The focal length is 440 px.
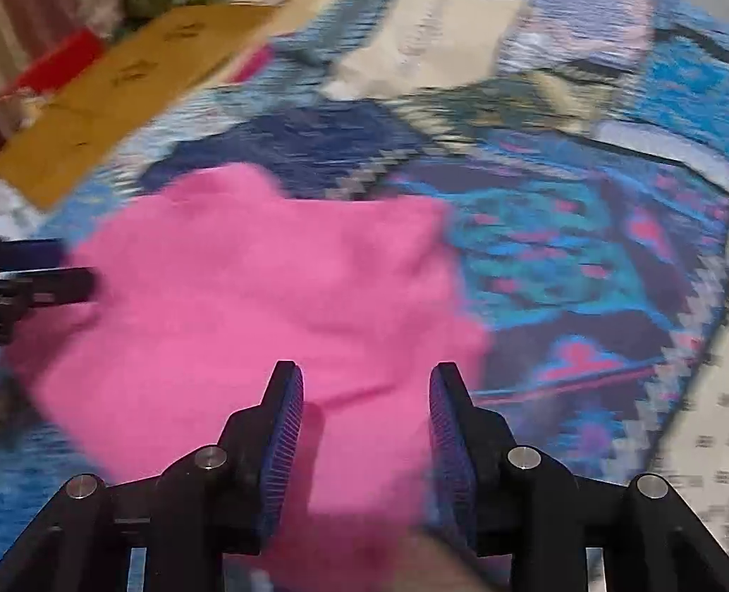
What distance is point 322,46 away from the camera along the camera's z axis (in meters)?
0.44

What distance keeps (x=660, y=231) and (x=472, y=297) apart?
11.7cm

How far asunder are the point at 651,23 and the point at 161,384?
61.5cm

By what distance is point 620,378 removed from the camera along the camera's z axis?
0.517 feet

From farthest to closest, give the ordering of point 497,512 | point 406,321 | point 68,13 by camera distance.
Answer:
point 68,13 > point 406,321 > point 497,512

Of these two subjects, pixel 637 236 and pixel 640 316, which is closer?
pixel 640 316

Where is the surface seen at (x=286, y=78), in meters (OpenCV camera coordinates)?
(-0.086, -0.239, 0.432)

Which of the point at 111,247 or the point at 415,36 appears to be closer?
the point at 111,247

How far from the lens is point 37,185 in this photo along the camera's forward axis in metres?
0.46

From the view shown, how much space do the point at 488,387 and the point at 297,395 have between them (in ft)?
0.27

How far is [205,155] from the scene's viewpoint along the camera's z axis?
1.085 ft

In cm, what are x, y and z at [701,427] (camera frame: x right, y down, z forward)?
(15.2, 6.2, 14.7)

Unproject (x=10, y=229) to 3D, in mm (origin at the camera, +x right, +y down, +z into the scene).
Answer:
(-515, -88, 474)

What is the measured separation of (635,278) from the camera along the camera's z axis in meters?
0.18

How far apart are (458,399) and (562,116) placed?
317 millimetres

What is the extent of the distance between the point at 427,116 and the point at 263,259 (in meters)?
0.20

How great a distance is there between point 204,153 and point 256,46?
0.871ft

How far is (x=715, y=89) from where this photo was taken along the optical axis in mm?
321

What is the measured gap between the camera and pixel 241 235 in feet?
0.64

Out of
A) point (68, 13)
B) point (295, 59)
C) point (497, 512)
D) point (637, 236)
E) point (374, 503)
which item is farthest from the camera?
point (68, 13)

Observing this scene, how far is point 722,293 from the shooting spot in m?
0.17

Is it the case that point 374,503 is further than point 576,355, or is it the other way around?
point 576,355

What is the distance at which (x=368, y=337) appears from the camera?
0.16m
